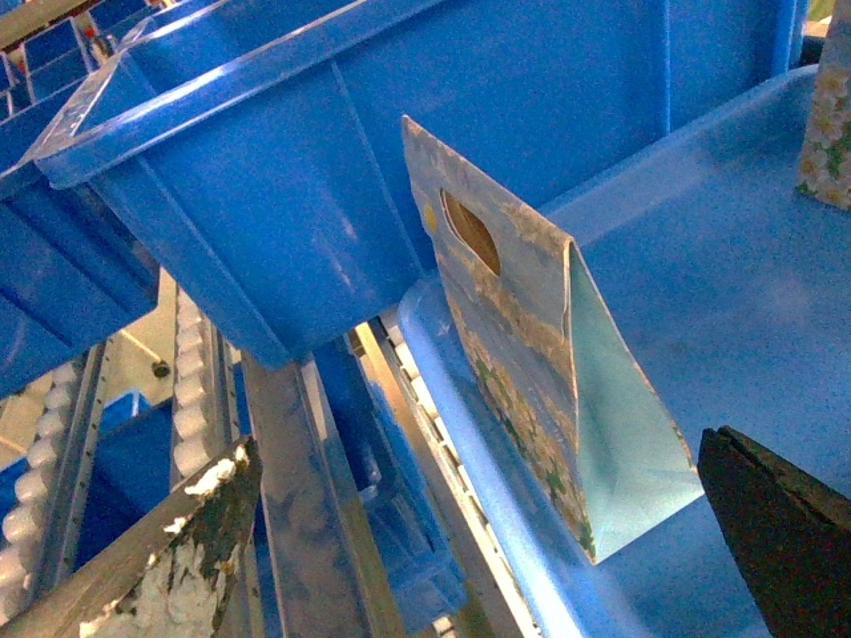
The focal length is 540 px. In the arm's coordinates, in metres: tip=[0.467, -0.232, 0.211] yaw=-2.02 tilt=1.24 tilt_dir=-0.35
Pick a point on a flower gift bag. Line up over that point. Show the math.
Flower gift bag: at (563, 384)
Where the gripper would land: (569, 602)
Offset right in the picture ≈ 0.014 m
Offset up in the picture ≈ 0.039 m
Picture right, in the arm's axes = (cos(yaw), sin(yaw)) = (cos(-2.02), sin(-2.02)) = (-0.434, -0.901)
Picture up, in the arm's axes = (-sin(yaw), cos(yaw)) = (0.901, -0.434)
Move = offset right * picture right + offset up * picture up = 0.014 * (-0.434, -0.901) + 0.039 * (0.901, -0.434) = (0.029, -0.030) m
New position = tip + move = (0.467, -0.232) + (0.029, -0.030) = (0.496, -0.262) m
Length of the move = sqrt(0.029^2 + (-0.030)^2) = 0.042 m
Lined up before the move (within 0.02 m)? 0.042 >= 0.02, so no
